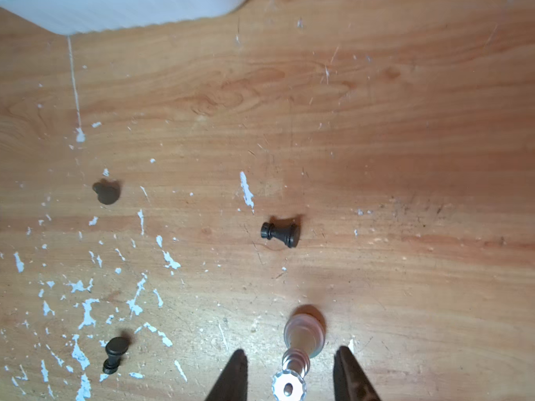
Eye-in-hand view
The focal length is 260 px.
Input: What is the separation between the fingertips and the black pawn at (116, 346)?
(A) 8.5 in (B) 1.9 in (C) 5.2 in (D) 3.1 in
Output: (A)
